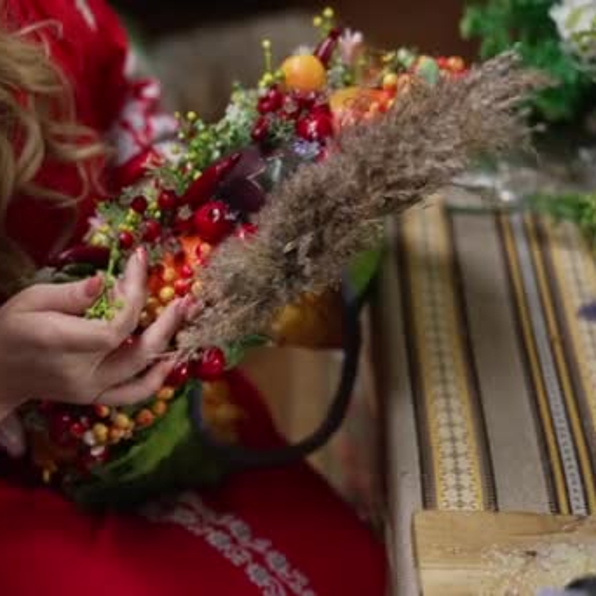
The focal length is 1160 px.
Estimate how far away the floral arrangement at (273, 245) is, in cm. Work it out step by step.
Opposite edges: (404, 48), (100, 509)
Physical size: about 31.2 cm
Size in the image = sqrt((404 - 100)^2 + (509 - 48)^2) = 552 px
Depth = focal length * physical size / size in the image = 1160 * 31.2 / 552 = 65.6 cm
